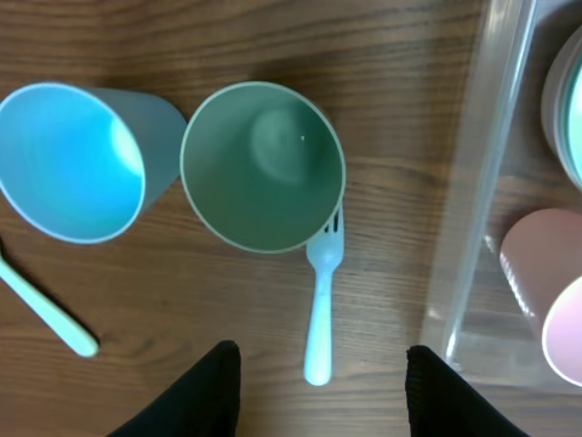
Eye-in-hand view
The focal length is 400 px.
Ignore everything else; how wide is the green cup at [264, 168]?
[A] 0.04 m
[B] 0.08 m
[B] 0.08 m
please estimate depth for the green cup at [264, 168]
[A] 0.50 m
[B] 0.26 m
[B] 0.26 m
